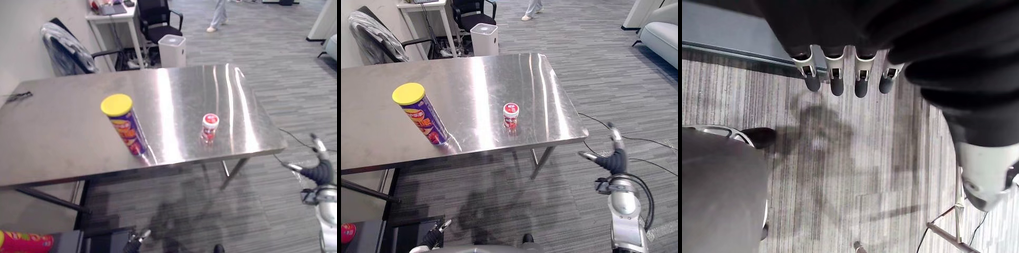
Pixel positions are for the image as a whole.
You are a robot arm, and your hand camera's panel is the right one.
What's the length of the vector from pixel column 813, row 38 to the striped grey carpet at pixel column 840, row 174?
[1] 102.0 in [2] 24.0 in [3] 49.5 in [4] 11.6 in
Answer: 2
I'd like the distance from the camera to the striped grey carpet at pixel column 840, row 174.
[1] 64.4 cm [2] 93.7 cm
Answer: 1
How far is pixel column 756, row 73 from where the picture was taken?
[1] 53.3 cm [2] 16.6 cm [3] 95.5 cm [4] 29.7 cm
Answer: 1
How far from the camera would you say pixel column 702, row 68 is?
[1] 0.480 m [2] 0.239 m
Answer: 1
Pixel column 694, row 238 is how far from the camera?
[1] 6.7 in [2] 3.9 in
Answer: 2
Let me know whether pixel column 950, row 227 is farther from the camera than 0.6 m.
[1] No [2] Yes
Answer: 2
